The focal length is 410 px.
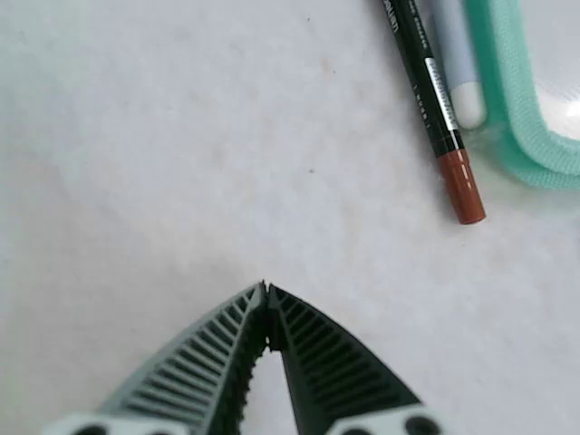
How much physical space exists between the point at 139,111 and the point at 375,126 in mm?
90

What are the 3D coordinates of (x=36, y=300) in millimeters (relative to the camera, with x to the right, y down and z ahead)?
(-90, 29, 145)

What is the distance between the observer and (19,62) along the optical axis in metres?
0.161

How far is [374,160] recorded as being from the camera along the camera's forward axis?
5.96 inches

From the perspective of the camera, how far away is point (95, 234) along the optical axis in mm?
148

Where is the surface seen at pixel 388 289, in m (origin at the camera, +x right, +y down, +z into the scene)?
(0.034, 0.025, 0.143)

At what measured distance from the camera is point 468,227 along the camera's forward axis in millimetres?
146

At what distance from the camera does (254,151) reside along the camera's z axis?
0.502 feet

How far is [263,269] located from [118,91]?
0.290ft

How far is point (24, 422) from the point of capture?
137mm

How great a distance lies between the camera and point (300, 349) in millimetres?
101

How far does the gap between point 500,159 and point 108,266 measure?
0.146m

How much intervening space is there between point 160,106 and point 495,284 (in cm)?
13.8

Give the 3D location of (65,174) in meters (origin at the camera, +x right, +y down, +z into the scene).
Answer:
(-0.084, -0.017, 0.152)

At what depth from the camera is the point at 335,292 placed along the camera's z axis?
143mm

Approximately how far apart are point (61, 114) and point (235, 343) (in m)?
0.116

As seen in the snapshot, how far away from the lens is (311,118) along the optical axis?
15.5 centimetres

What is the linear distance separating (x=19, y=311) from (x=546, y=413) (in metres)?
0.182
